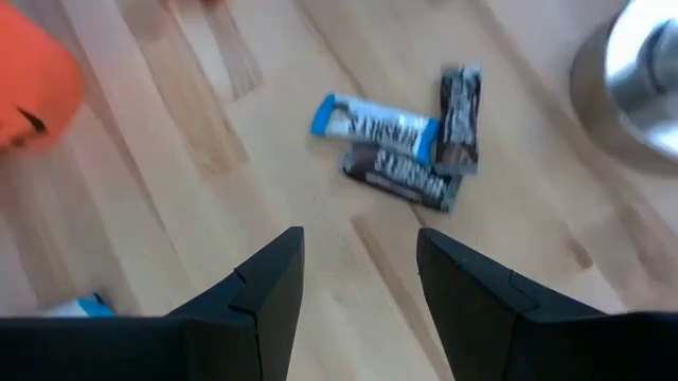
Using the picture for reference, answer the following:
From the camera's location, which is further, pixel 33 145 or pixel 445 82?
pixel 33 145

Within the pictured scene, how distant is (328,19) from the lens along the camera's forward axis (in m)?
0.279

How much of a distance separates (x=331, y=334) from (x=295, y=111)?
0.171 m

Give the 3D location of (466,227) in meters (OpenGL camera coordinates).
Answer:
(0.092, -0.028, -0.246)

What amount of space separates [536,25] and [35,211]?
0.432 meters

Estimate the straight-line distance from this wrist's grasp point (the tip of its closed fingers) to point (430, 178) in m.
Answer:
0.145

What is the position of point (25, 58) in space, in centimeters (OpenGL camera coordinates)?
(-22.5, 9.4, -24.7)

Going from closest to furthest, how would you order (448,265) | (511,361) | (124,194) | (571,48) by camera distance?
(511,361), (448,265), (571,48), (124,194)

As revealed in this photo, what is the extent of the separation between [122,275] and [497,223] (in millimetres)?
290

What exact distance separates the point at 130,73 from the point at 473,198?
0.982ft

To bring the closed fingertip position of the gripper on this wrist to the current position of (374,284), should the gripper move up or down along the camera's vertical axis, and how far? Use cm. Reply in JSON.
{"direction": "down", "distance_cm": 5.0}

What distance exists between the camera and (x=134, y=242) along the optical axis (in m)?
0.275

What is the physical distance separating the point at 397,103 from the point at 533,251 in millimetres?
144

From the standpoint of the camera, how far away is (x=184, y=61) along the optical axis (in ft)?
0.952

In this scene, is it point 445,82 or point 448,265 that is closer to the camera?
point 448,265

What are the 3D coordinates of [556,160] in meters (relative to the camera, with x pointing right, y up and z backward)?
(0.157, 0.020, -0.244)

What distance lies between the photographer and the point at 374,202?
0.840ft

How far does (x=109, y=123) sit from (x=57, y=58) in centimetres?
6.2

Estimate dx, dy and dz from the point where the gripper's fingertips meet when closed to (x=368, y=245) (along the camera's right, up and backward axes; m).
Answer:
(0.012, -0.023, -0.144)

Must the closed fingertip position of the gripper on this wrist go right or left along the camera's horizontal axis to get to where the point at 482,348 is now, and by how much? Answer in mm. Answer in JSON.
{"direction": "right", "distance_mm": 19}

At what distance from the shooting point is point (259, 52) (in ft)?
0.928

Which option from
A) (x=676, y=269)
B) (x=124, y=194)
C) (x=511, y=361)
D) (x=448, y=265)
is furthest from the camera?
(x=124, y=194)

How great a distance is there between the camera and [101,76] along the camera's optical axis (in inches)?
11.76

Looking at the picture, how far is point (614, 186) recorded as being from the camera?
9.34 inches

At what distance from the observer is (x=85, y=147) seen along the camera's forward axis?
0.957ft

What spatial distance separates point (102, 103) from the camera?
0.295 metres
